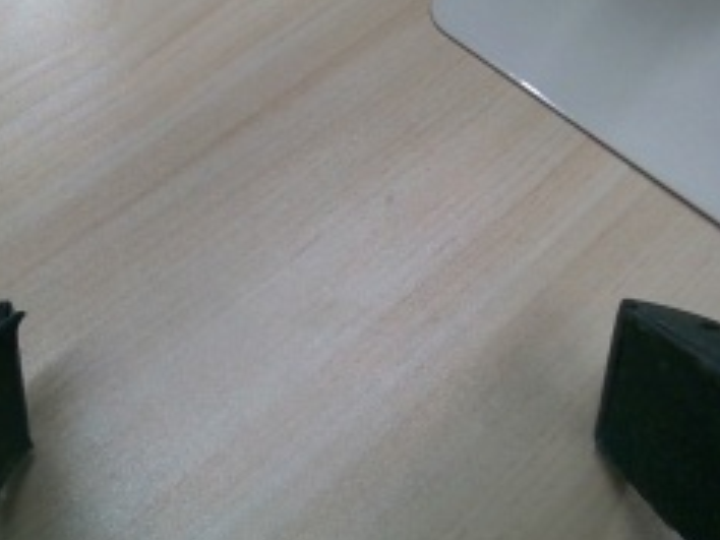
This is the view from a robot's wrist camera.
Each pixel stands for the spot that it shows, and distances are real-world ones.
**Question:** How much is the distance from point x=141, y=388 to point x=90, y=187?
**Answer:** around 4.1 centimeters

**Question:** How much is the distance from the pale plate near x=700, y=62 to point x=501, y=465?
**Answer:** around 10.3 centimeters

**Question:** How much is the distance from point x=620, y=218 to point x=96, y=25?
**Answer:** around 11.3 centimeters

